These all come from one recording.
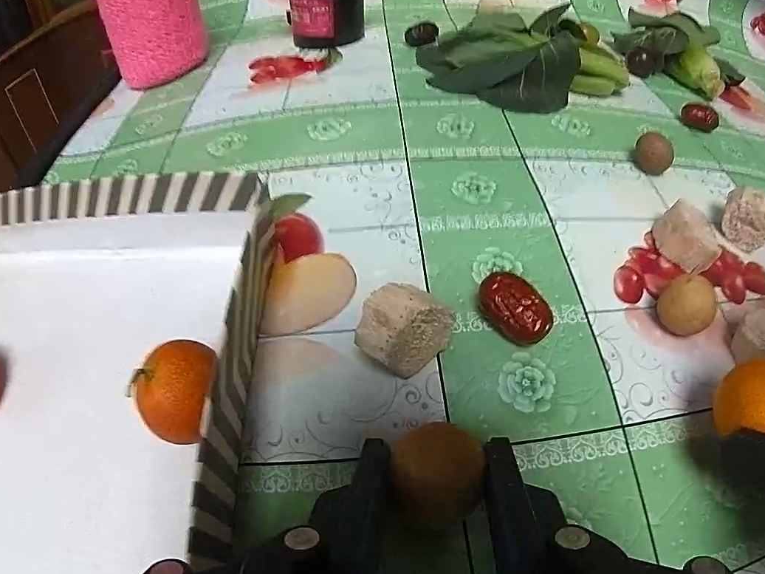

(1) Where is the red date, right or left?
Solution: right
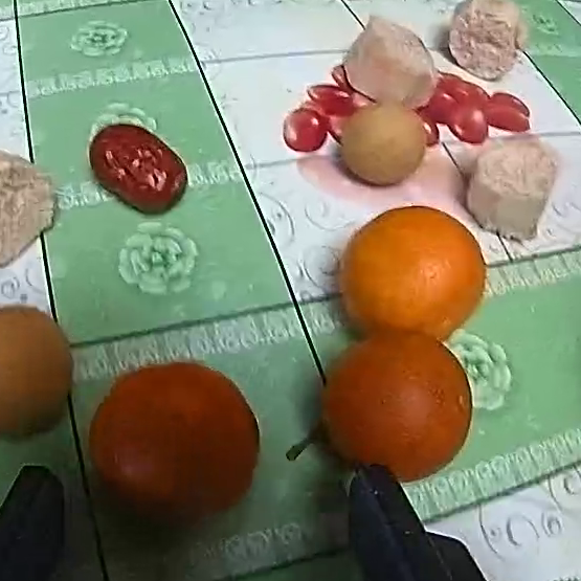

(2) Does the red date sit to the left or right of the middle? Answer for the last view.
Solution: left
